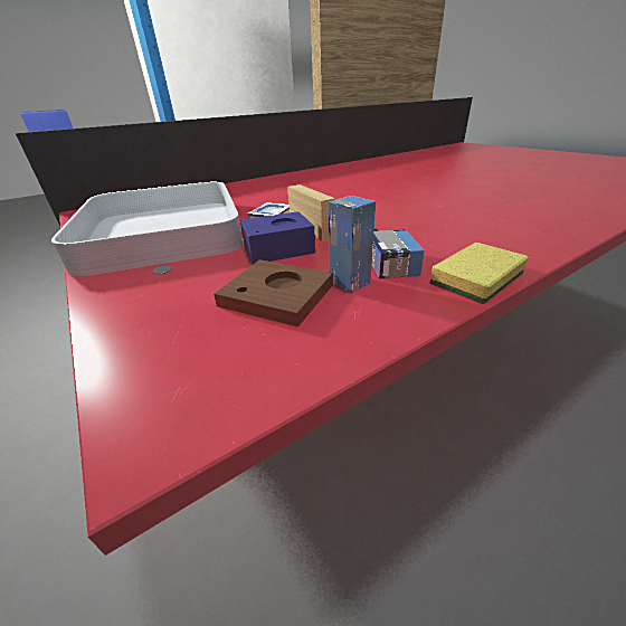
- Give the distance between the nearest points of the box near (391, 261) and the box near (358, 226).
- ~1.7 centimeters
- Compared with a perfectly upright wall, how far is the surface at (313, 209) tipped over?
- ~0 degrees
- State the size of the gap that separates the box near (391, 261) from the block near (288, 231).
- ~7.7 centimeters
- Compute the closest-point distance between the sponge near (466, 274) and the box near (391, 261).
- ~1.9 centimeters
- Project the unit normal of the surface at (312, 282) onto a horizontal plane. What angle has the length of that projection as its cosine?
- ~90 degrees
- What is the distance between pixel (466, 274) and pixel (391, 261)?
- ~8.9 centimeters
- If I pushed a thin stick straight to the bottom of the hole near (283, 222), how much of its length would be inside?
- ~0.5 centimeters
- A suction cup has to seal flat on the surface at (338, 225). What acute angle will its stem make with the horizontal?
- ~0 degrees
